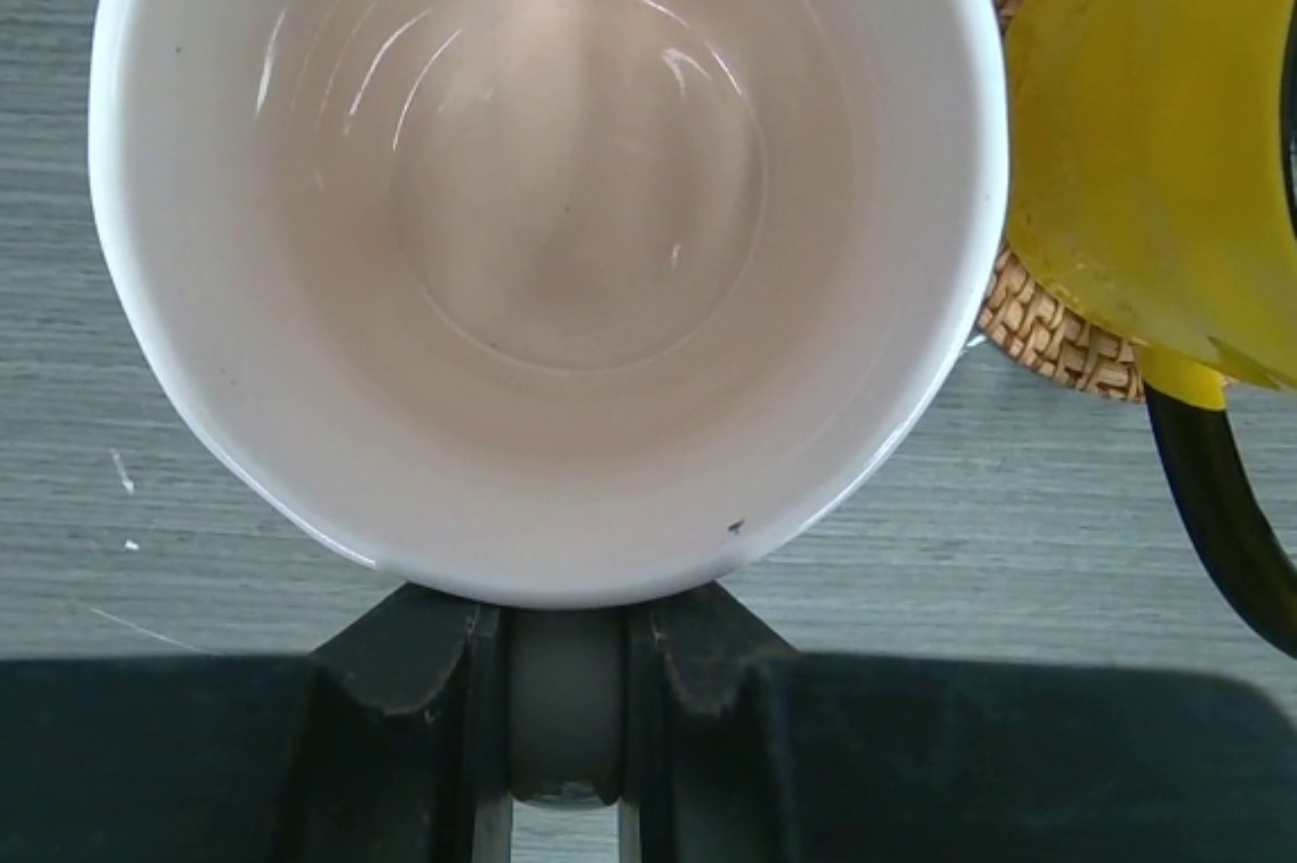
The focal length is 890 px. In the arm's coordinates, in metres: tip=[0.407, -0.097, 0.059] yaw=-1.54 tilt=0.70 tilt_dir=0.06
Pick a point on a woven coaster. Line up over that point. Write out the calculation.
Woven coaster: pixel (1058, 344)
Where the gripper would land: (561, 511)
Error right in the image ≈ 0.098 m
Error up in the image ≈ 0.026 m
Image right, in the arm's axes = (cos(yaw), sin(yaw)) = (cos(-1.54), sin(-1.54)) = (0.031, -1.000)
Image up, in the arm's axes = (-sin(yaw), cos(yaw)) = (1.000, 0.031)
Move = error right * image right + error up * image up = 0.098 * (0.031, -1.000) + 0.026 * (1.000, 0.031) = (0.029, -0.097) m
New position = tip + move = (0.407, -0.097) + (0.029, -0.097) = (0.436, -0.194) m
Distance to move = sqrt(0.029^2 + (-0.097)^2) = 0.101 m
Lined up before the move (within 0.02 m)? 0.101 >= 0.02, so no
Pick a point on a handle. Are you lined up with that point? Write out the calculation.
Handle: pixel (1239, 547)
Where the gripper would land: (561, 511)
Error right in the image ≈ 0.107 m
Error up in the image ≈ 0.000 m
Image right, in the arm's axes = (cos(yaw), sin(yaw)) = (cos(-1.54), sin(-1.54)) = (0.031, -1.000)
Image up, in the arm's axes = (-sin(yaw), cos(yaw)) = (1.000, 0.031)
Move = error right * image right + error up * image up = 0.107 * (0.031, -1.000) + 0.000 * (1.000, 0.031) = (0.003, -0.107) m
New position = tip + move = (0.407, -0.097) + (0.003, -0.107) = (0.410, -0.204) m
Distance to move = sqrt(0.003^2 + (-0.107)^2) = 0.107 m
Lined up (within 0.02 m)? 0.107 >= 0.02, so no
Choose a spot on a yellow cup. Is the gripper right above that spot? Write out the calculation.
Yellow cup: pixel (1153, 39)
Where the gripper would land: (561, 511)
Error right in the image ≈ 0.071 m
Error up in the image ≈ 0.070 m
Image right, in the arm's axes = (cos(yaw), sin(yaw)) = (cos(-1.54), sin(-1.54)) = (0.031, -1.000)
Image up, in the arm's axes = (-sin(yaw), cos(yaw)) = (1.000, 0.031)
Move = error right * image right + error up * image up = 0.071 * (0.031, -1.000) + 0.070 * (1.000, 0.031) = (0.072, -0.069) m
New position = tip + move = (0.407, -0.097) + (0.072, -0.069) = (0.479, -0.166) m
Distance to move = sqrt(0.072^2 + (-0.069)^2) = 0.100 m
Lined up (within 0.02 m)? 0.100 >= 0.02, so no
